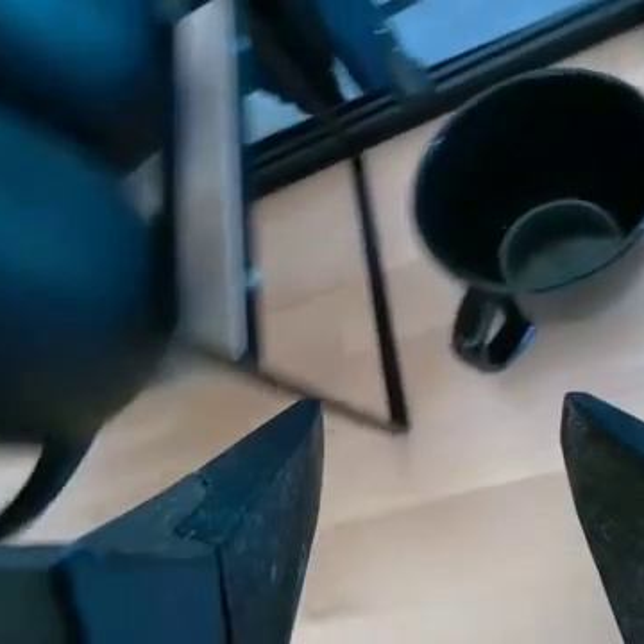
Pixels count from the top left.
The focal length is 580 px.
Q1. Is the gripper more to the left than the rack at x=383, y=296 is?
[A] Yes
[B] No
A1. [B]

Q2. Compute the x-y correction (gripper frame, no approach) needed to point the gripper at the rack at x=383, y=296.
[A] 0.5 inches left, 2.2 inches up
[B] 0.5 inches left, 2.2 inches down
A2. [B]

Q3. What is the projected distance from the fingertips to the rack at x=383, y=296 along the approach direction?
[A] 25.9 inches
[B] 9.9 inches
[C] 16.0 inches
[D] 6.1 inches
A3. [B]

